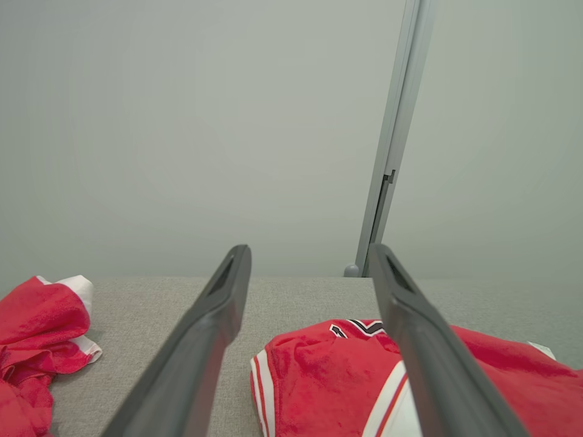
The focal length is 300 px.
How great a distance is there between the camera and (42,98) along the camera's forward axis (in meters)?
0.577

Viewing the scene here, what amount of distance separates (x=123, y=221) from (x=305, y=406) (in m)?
0.610

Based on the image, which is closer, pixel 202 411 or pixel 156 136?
pixel 202 411

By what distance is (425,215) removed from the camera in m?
0.756

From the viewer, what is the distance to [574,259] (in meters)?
0.832

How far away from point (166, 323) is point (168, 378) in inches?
12.67

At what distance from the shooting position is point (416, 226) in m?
0.766

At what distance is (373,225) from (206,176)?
0.422 m

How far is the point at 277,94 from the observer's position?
0.619 metres

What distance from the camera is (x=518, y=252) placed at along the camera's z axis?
0.811 meters

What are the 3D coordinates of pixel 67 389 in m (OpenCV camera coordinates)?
(-0.195, 0.148, 0.259)

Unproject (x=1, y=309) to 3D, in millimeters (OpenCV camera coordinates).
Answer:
(-275, 86, 288)

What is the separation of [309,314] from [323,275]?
411 mm

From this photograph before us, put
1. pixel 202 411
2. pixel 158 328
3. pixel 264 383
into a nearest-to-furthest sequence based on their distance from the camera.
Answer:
pixel 202 411 < pixel 264 383 < pixel 158 328

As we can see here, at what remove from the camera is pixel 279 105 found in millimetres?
626

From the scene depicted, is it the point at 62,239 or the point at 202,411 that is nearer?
the point at 202,411

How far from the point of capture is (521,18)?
0.602m

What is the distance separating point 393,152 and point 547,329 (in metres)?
0.462

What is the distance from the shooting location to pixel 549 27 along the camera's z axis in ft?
1.996

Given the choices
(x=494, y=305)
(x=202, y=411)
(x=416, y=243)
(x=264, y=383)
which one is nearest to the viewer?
(x=202, y=411)

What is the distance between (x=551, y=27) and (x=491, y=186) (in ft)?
1.229

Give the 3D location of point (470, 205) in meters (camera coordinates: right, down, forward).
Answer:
(0.478, -0.035, 0.752)

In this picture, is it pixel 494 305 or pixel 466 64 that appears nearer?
pixel 494 305
